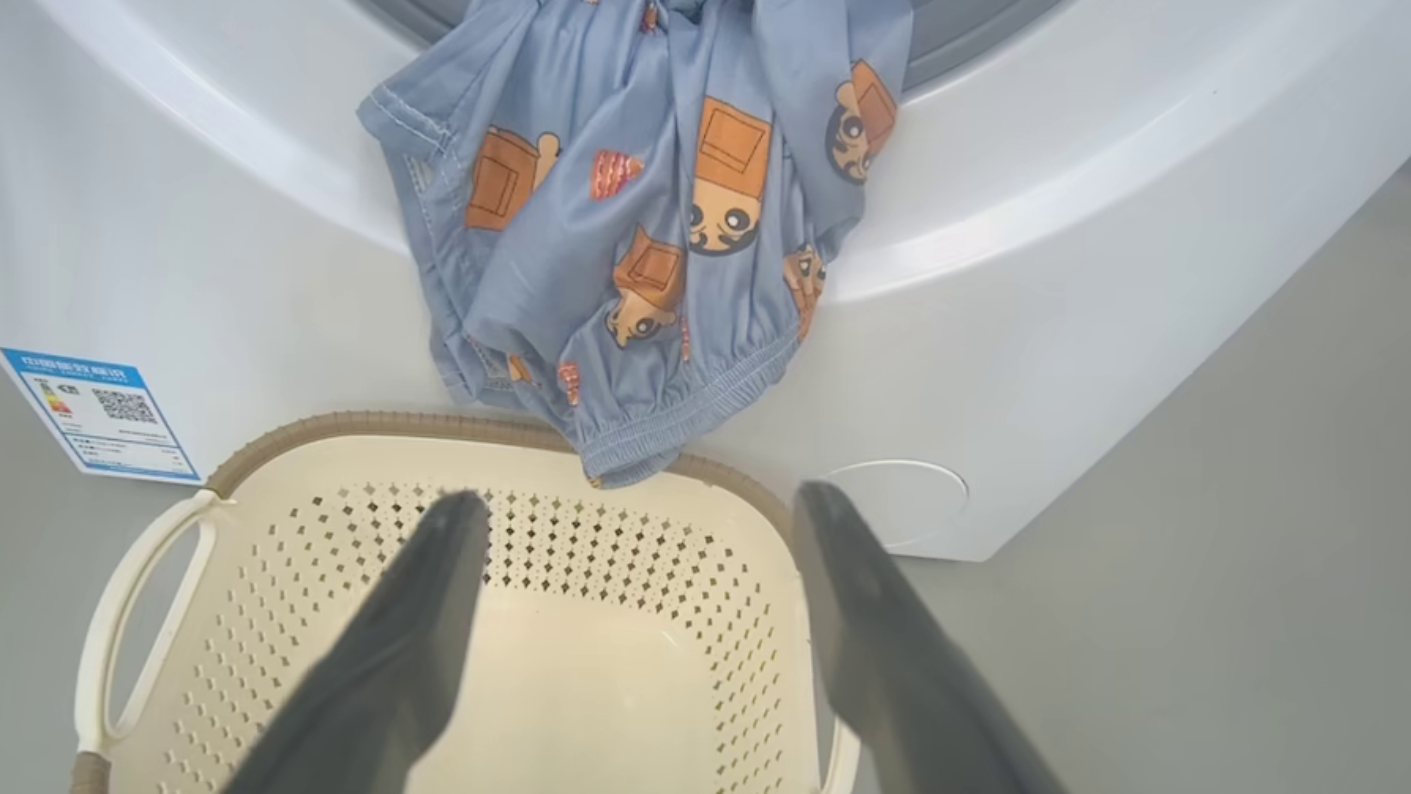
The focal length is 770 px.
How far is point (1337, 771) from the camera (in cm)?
47.8
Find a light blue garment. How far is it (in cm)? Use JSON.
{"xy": [632, 133], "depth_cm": 26.3}
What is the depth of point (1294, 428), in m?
0.691
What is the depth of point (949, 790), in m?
0.063
